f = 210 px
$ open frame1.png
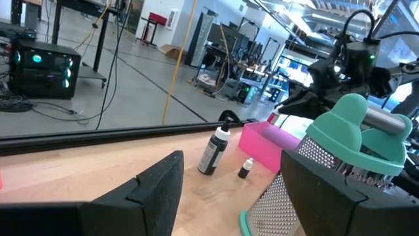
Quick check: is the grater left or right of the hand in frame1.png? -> right
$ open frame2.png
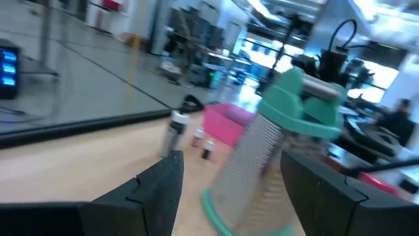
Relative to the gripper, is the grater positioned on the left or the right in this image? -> right
